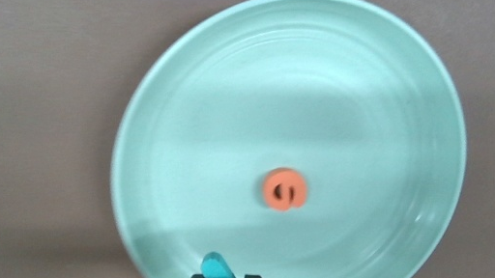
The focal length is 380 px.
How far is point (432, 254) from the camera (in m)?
0.264
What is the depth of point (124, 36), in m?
0.191
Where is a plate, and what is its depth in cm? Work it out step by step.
Position in the image: (315, 86)
Opposite edges: (121, 121), (459, 191)
Apparent size = √((459 - 121)² + (191 - 121)²) = 345 px
True size ≈ 19.5 cm
Distance = focal length × true size / apparent size = 380 × 19.5 / 345 = 21.5 cm
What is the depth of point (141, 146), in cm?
19.3
